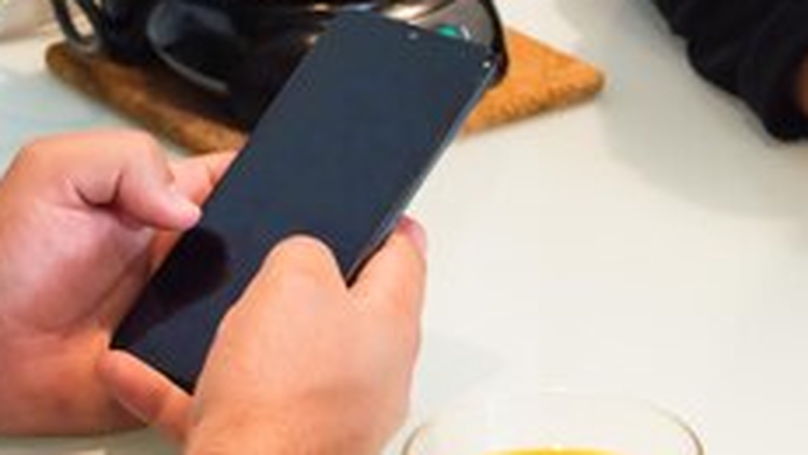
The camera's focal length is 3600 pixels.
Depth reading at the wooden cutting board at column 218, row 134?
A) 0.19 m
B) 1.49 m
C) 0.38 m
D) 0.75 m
B) 1.49 m
